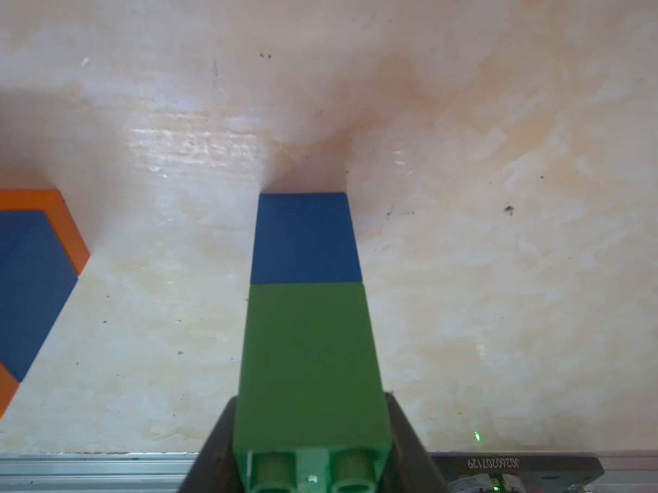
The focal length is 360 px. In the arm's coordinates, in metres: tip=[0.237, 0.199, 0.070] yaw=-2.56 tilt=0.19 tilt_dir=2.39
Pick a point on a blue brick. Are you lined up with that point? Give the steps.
Blue brick: pixel (305, 241)
Spot straight below the gripper: (302, 243)
Gap right in the picture ≈ 0.000 m
Gap up in the picture ≈ 0.025 m
Picture right, in the arm's axes = (cos(yaw), sin(yaw)) = (cos(-2.56), sin(-2.56)) = (-0.836, -0.549)
Picture up, in the arm's axes = (-sin(yaw), cos(yaw)) = (0.549, -0.836)
Move = gap right × picture right + gap up × picture up = 0.000 × (-0.836, -0.549) + 0.025 × (0.549, -0.836) = (0.014, -0.021) m
New position = tip + move = (0.237, 0.199) + (0.014, -0.021) = (0.251, 0.178) m
Distance to move = √(0.014² + (-0.021)²) = 0.025 m
Lined up (within 0.02 m)? 0.025 ≥ 0.02, so no
